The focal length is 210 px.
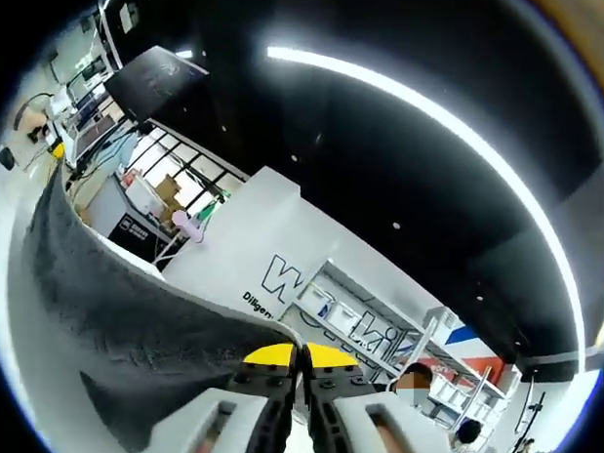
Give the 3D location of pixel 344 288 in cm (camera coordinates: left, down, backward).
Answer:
(-57.1, 81.6, -260.4)

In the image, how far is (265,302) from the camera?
8.302ft

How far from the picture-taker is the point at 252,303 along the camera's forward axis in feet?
8.245

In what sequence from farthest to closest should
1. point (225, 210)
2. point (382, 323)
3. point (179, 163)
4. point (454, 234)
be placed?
point (179, 163) → point (225, 210) → point (382, 323) → point (454, 234)

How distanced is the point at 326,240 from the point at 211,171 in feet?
9.679

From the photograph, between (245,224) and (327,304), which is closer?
(327,304)

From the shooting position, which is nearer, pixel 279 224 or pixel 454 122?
pixel 454 122

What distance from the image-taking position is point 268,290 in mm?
2596

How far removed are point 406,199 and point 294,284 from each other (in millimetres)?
1755

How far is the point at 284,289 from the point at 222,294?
0.836 metres

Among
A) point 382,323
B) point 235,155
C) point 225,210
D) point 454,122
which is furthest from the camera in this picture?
point 235,155

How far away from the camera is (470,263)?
187.9 centimetres

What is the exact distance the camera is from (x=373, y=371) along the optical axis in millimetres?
2132

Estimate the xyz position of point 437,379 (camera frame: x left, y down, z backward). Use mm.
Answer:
(-1665, 1797, -1562)

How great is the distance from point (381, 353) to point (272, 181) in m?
2.990

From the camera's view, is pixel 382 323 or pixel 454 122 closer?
pixel 454 122

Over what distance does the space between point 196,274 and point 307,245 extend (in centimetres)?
162.0

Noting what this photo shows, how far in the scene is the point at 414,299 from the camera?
261.9 cm

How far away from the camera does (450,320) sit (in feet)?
6.163

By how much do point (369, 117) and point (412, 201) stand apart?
39.62 inches

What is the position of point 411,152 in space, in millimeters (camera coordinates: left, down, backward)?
(-1006, -706, -1640)

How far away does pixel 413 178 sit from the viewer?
1.820m

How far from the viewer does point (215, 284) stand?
252.2 cm
